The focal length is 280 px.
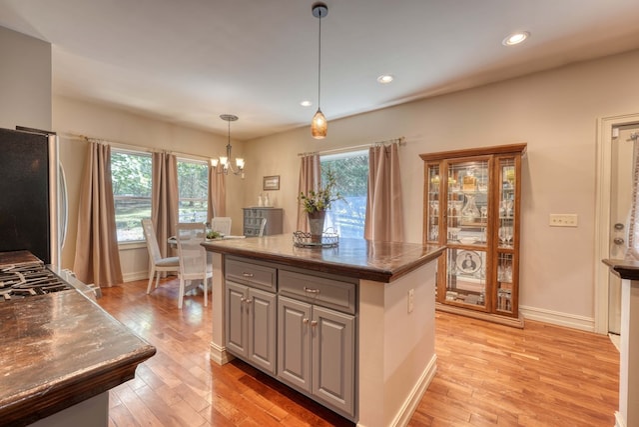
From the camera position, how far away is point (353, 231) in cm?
472

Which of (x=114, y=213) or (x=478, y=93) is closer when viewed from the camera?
(x=478, y=93)

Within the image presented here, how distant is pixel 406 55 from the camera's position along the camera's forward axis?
2.72 meters

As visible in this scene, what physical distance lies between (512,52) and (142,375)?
166 inches

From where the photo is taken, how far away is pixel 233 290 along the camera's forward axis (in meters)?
2.14

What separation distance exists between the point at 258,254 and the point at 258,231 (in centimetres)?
343

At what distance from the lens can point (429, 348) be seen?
205cm

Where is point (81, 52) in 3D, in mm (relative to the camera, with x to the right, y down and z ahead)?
(-2316, -1563, 2717)

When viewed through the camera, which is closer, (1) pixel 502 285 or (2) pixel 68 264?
(1) pixel 502 285

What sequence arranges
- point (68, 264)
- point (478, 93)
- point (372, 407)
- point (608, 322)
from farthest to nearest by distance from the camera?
point (68, 264)
point (478, 93)
point (608, 322)
point (372, 407)

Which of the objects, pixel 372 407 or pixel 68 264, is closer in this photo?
pixel 372 407

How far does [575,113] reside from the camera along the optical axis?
9.37ft

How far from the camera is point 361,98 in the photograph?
12.4 feet

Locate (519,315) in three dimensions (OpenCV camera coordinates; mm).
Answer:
(2202, 1120, 3072)

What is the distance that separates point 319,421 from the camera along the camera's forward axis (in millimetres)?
1643

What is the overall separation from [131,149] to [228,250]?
3630 mm

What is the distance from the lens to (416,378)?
1823mm

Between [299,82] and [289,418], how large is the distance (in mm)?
3231

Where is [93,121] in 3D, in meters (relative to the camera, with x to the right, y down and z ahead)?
(-3.35, -1.36, 4.14)

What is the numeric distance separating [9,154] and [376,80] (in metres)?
3.21

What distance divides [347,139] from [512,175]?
93.7 inches

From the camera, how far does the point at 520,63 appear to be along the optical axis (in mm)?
2850

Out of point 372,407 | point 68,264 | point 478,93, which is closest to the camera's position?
point 372,407
